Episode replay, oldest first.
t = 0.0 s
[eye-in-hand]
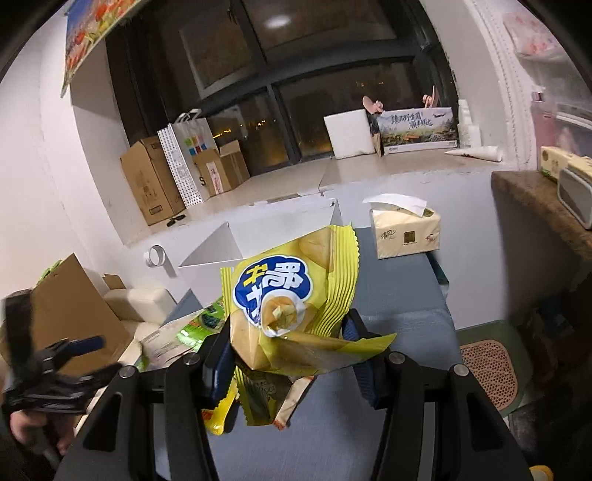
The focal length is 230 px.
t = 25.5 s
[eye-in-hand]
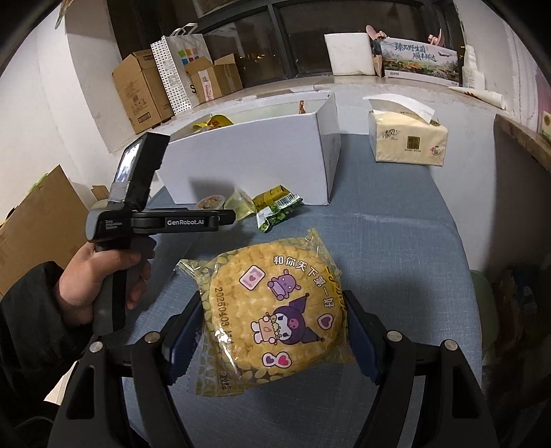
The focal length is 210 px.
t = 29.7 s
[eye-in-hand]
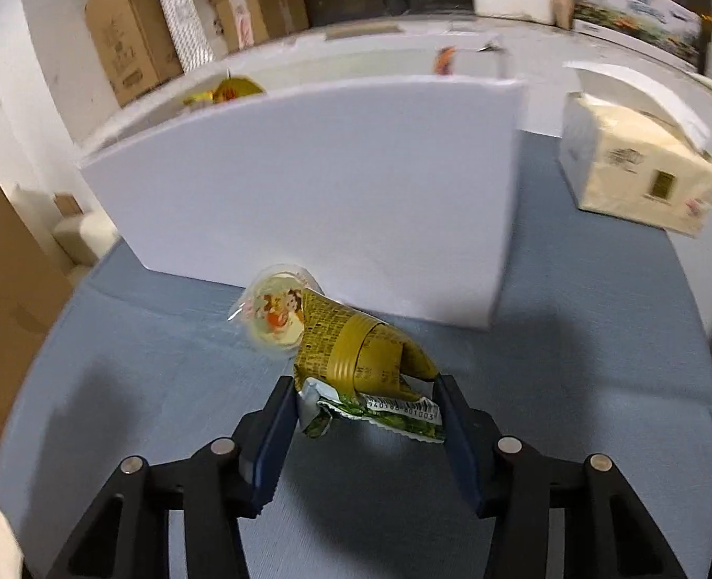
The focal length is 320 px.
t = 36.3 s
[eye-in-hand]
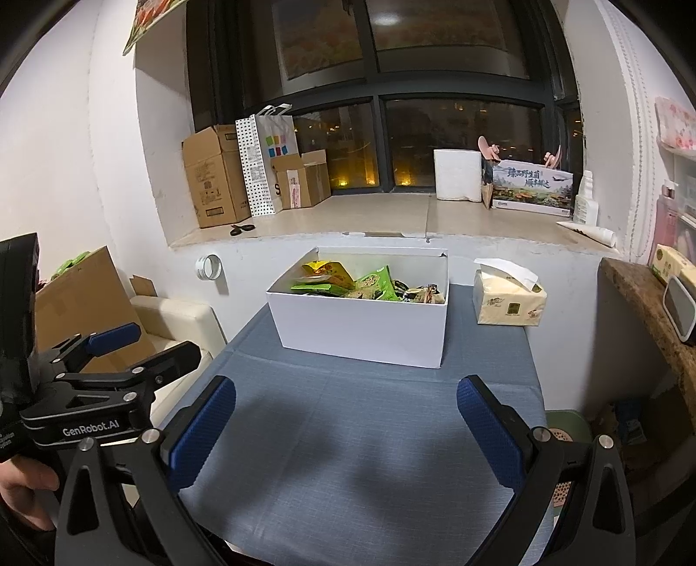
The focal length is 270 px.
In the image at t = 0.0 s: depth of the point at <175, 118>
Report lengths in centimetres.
103.3 centimetres.

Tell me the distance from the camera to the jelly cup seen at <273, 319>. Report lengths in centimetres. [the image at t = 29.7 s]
15.1 centimetres.

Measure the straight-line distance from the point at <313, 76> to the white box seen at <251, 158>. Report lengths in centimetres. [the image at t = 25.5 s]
75.7 centimetres.

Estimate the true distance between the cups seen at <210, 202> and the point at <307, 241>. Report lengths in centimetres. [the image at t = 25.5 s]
19.1 centimetres.

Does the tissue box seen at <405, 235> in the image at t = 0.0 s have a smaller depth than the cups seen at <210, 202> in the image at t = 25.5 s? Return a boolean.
False

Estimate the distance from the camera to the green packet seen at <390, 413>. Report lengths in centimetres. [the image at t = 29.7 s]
10.1 centimetres.

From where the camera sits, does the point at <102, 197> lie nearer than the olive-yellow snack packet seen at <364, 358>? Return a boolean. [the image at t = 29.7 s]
False

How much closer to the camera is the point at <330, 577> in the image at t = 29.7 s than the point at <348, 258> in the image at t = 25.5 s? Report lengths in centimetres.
11.0 centimetres.

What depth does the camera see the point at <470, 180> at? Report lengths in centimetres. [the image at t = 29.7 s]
9.1 centimetres.

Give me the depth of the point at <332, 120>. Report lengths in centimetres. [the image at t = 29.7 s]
9.0 centimetres.

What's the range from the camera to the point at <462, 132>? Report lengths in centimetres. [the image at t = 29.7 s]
8.0 centimetres.

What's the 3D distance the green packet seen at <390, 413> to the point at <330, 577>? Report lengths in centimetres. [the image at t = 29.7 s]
7.9 centimetres.

